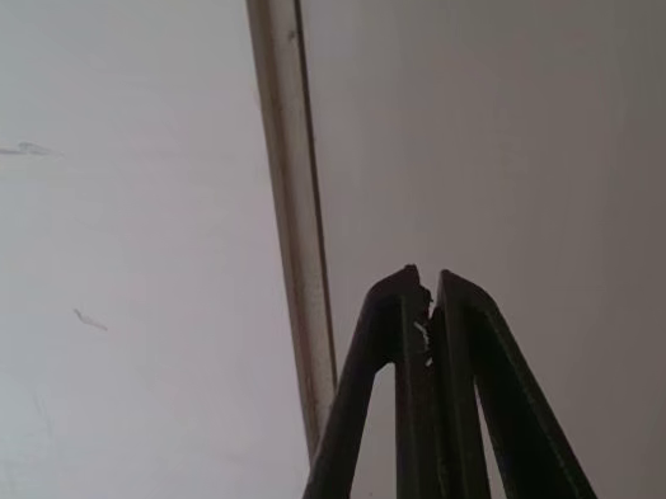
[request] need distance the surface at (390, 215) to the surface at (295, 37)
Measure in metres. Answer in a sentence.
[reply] As the crow flies, the surface at (390, 215) to the surface at (295, 37) is 0.180 m.
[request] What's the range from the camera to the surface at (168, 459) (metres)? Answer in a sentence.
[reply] Looking through the camera, the surface at (168, 459) is about 0.994 m away.
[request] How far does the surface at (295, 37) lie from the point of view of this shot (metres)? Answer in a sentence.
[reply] The surface at (295, 37) lies at roughly 0.698 m from the camera.
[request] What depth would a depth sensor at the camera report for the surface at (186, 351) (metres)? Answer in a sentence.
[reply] The surface at (186, 351) has a depth from the camera of 0.883 m.
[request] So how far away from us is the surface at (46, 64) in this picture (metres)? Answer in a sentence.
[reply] The surface at (46, 64) is at a depth of 0.718 m.
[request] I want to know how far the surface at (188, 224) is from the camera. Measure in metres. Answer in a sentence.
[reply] Seen from the camera, the surface at (188, 224) lies at a depth of 0.787 m.
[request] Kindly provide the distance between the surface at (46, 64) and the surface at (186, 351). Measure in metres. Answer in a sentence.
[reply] Measured point to point, the surface at (46, 64) and the surface at (186, 351) are 0.320 m apart.
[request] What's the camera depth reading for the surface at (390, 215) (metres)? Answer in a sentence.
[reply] In this image, the depth of the surface at (390, 215) is roughly 0.775 m.
